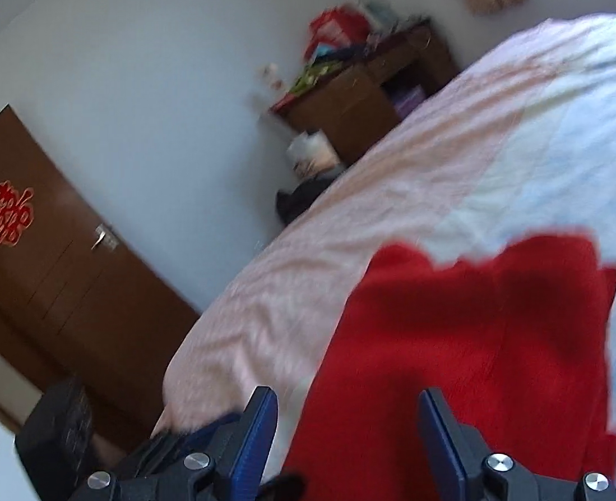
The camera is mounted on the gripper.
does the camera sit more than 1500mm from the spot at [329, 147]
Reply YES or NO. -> YES
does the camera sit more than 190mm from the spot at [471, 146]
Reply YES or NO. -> YES
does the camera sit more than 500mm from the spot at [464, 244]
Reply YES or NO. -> NO
